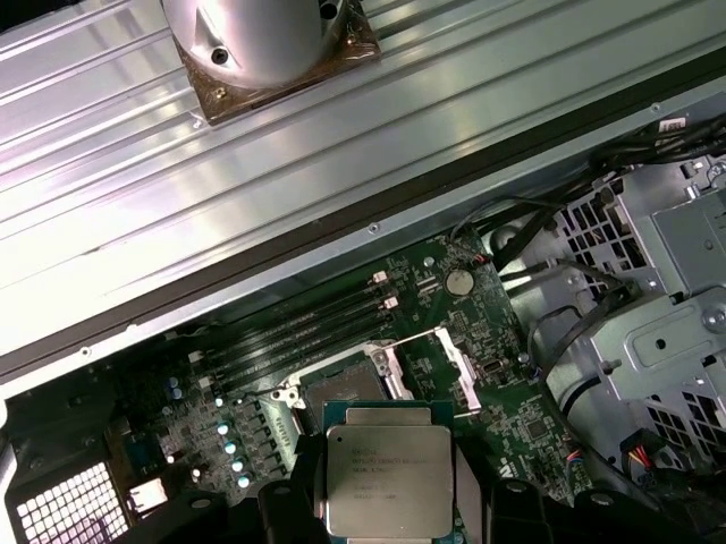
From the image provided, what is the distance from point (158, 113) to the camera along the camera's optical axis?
0.385 meters

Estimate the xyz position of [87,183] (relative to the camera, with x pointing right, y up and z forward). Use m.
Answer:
(-0.235, 0.081, 0.380)

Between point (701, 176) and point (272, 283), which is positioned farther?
point (701, 176)

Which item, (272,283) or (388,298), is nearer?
(272,283)

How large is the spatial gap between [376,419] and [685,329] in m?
0.208

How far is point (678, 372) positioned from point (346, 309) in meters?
0.214

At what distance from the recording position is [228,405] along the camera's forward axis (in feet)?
1.108

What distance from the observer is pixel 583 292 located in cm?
34.6

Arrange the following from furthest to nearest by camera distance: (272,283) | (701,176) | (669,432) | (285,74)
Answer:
(285,74)
(669,432)
(701,176)
(272,283)

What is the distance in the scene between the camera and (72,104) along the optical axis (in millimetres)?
386

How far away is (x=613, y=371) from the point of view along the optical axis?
0.255 meters

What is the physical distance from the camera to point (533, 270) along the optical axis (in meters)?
0.357

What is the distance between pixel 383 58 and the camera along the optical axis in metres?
0.385

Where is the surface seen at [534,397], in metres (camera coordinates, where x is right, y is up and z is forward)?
(0.128, -0.089, 0.334)

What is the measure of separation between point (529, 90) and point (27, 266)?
44.9 centimetres

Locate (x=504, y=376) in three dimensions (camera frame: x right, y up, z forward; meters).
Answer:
(0.104, -0.073, 0.330)

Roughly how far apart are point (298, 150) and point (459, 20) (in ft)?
0.594

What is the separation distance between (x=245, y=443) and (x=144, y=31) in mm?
364

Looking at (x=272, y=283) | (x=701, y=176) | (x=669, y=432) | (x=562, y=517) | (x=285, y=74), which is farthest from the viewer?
(x=285, y=74)

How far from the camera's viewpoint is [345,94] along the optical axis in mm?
383

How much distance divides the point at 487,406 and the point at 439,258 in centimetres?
11.6

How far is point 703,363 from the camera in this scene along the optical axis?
25.9 centimetres

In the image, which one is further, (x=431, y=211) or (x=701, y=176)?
(x=701, y=176)
